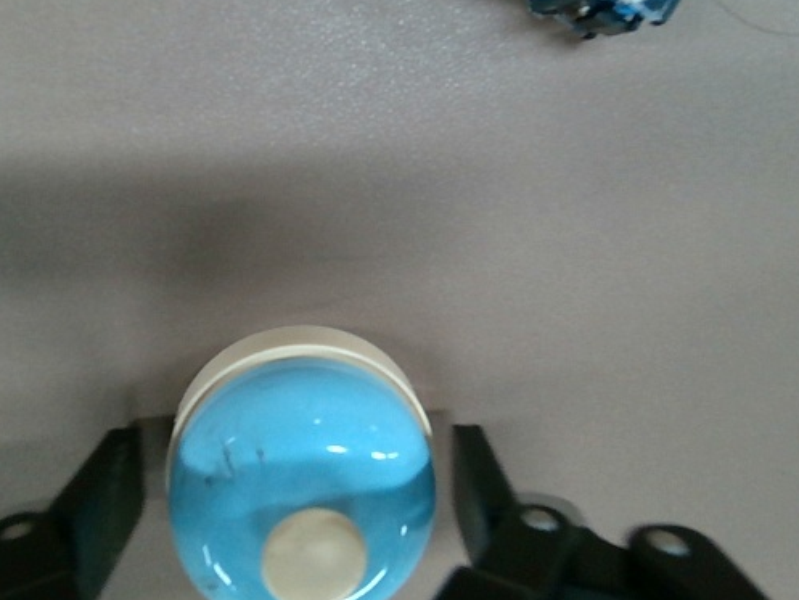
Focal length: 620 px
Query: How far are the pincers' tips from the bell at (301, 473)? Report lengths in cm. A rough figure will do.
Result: Approx. 5cm.
